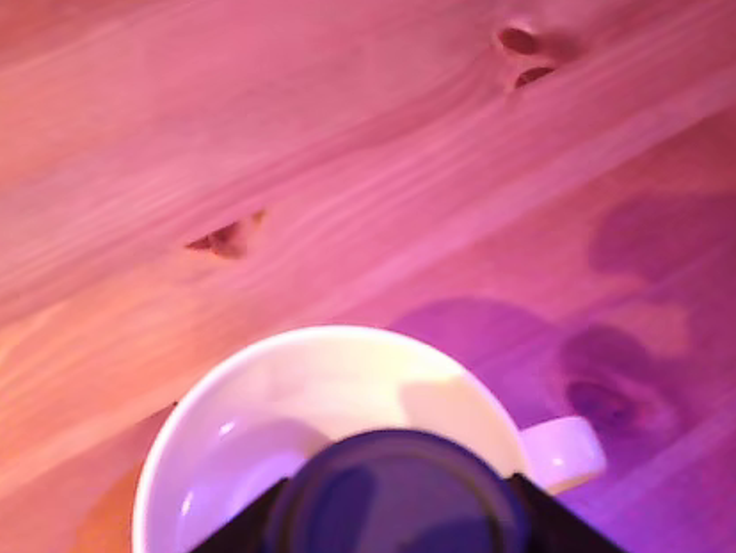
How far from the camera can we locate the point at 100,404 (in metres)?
0.240

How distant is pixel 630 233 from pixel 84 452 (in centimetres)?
19.9

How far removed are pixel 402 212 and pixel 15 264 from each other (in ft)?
0.423

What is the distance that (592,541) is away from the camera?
3.91 inches

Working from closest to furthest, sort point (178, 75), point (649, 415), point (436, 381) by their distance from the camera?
point (436, 381)
point (649, 415)
point (178, 75)

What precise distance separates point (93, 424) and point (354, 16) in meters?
0.184

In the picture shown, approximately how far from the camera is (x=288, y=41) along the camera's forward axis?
0.311 m

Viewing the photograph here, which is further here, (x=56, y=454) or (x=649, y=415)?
(x=649, y=415)

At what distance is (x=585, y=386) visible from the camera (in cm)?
26.4

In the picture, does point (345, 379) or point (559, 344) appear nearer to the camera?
point (345, 379)

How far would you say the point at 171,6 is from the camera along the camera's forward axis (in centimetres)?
31.0

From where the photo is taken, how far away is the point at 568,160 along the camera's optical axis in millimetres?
303

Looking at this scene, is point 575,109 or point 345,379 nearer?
point 345,379

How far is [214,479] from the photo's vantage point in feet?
0.647

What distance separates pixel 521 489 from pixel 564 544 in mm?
20

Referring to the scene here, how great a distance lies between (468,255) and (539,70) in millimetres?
90

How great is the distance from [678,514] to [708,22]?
0.209m

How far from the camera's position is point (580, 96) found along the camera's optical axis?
0.318 metres

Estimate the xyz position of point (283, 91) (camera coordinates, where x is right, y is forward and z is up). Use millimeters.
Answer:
(-31, 300, 68)

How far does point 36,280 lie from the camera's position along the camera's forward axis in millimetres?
255

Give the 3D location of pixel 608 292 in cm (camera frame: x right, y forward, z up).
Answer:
(8.4, 28.1, -0.6)

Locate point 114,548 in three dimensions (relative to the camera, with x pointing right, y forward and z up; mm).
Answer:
(-71, 223, -77)

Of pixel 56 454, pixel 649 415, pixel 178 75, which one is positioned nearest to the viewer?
pixel 56 454
